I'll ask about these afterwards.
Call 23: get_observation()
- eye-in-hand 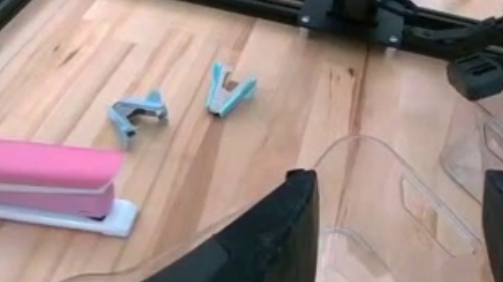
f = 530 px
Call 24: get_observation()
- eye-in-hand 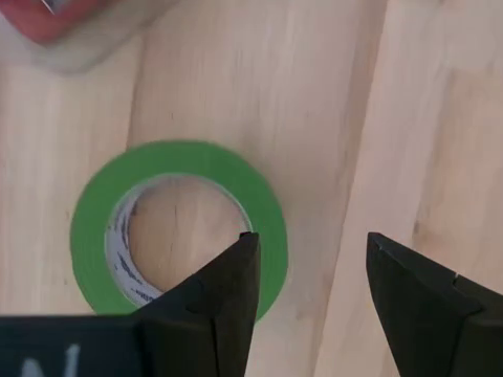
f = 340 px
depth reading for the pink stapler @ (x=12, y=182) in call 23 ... 41.6 cm
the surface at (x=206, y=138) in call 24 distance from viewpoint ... 20.9 cm
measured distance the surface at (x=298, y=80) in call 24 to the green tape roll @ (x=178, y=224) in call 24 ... 11.5 cm
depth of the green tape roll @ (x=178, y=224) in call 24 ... 21.5 cm
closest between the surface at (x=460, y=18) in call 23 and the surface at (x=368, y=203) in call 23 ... The surface at (x=368, y=203) in call 23
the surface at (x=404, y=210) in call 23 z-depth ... 47.5 cm
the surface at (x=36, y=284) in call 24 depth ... 22.0 cm
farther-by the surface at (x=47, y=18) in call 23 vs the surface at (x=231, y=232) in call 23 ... 54.7 cm
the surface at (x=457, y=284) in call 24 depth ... 6.7 cm
